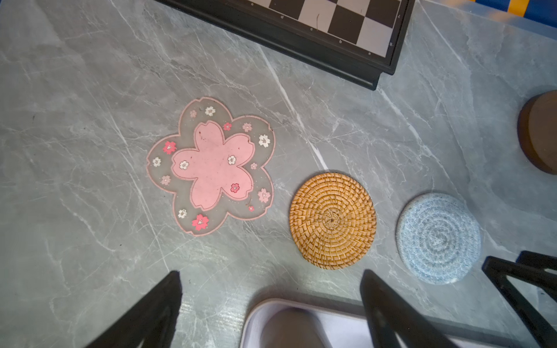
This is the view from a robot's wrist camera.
Let's figure out how wide the flower coaster at (x=206, y=163) is.
Measured across, the flower coaster at (x=206, y=163) comes to 14.1 centimetres.
Find the distance between the pink flower at (x=200, y=222) and the flower coaster at (x=206, y=163).
A string stretched from the pink flower at (x=200, y=222) to the flower coaster at (x=206, y=163) would measure 6.6 centimetres.
